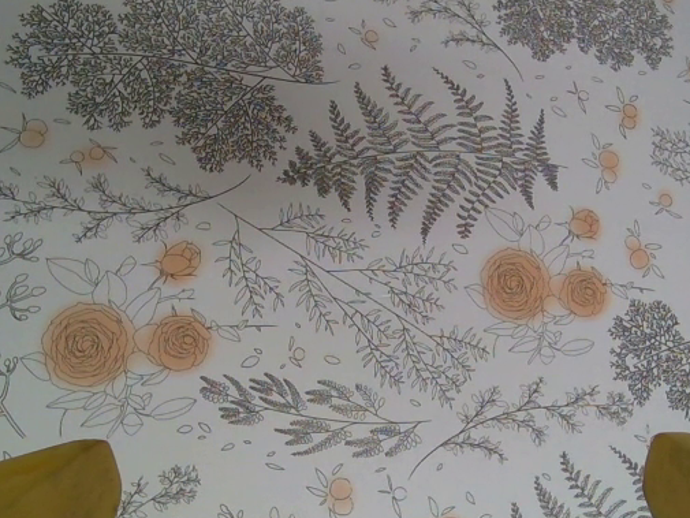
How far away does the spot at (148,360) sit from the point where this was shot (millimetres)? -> 255mm
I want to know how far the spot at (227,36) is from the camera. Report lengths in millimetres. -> 290mm
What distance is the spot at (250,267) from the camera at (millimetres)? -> 269mm
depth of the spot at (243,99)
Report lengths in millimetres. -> 285mm
